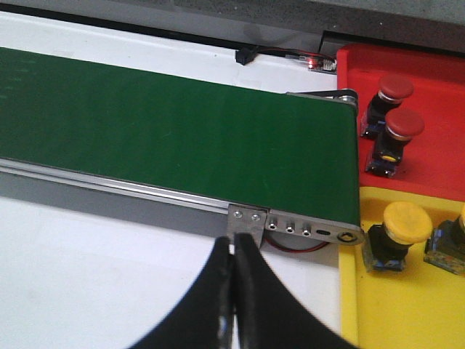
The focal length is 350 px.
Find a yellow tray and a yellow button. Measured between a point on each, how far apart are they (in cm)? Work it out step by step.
Yellow tray: at (412, 308), depth ≈ 31.8 cm
Yellow button: at (407, 222), depth ≈ 28.7 cm
Offset across the image ≈ 8.3 cm
Depth offset = 31.8 − 28.7 = 3.1 cm
Total distance = √(offset across the image² + depth offset²) = √(8.3² + 3.1²) = 8.9 cm
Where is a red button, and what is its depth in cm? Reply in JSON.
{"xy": [396, 86], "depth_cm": 39.5}
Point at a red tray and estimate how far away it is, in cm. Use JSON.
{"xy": [431, 169], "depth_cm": 42.3}
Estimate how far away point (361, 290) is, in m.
0.326
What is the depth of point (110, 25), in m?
0.577
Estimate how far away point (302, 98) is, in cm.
38.8
